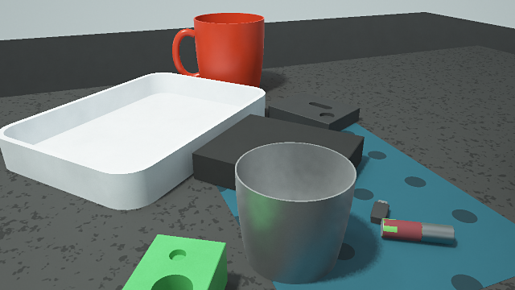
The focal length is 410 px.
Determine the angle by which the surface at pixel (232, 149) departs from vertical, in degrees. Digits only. 90
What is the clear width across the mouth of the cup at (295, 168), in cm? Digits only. 8
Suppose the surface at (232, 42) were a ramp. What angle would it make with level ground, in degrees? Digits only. 89
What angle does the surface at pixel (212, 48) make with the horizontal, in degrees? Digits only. 88
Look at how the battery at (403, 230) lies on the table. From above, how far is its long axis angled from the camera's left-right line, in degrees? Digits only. 10
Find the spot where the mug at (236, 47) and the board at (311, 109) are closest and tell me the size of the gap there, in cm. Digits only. 7
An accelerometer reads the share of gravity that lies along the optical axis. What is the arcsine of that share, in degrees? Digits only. 26
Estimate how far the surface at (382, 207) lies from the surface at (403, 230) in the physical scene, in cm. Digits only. 4
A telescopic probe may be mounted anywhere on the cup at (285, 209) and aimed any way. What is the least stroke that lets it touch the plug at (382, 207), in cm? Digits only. 4
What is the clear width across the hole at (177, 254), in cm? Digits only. 1
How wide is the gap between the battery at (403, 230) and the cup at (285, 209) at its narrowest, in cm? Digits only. 3
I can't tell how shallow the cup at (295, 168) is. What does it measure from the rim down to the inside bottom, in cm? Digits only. 6
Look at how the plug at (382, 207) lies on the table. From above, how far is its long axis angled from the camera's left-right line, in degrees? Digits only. 67
